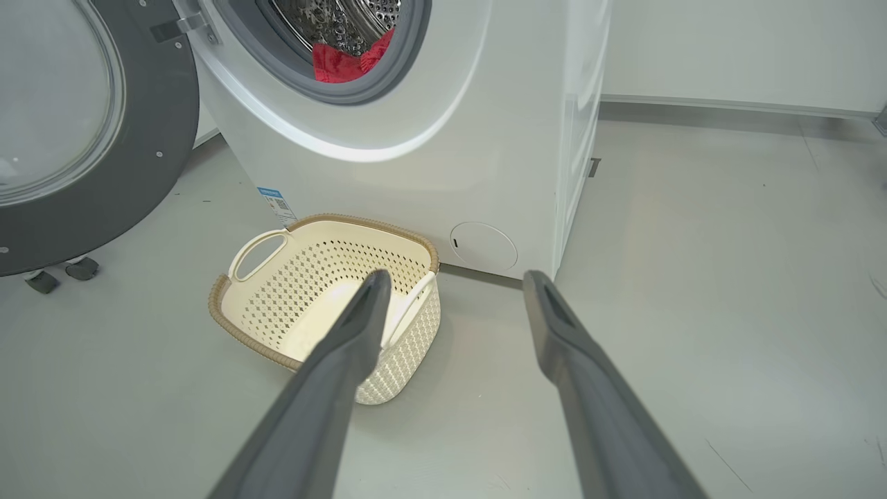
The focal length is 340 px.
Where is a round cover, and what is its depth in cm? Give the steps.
Position in the image: (484, 245)
Endpoints: (460, 224), (507, 270)
Size in the image = √((507 - 460)² + (270 - 224)²) = 66 px
Actual size ≈ 10.0 cm
Distance = focal length · actual size / size in the image = 340 · 10.0 / 66 = 51.5 cm
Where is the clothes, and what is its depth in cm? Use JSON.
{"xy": [343, 63], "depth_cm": 47.1}
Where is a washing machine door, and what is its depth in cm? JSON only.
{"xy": [160, 139], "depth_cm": 42.7}
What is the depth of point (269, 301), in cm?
50.6
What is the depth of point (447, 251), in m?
0.533
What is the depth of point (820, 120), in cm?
71.9
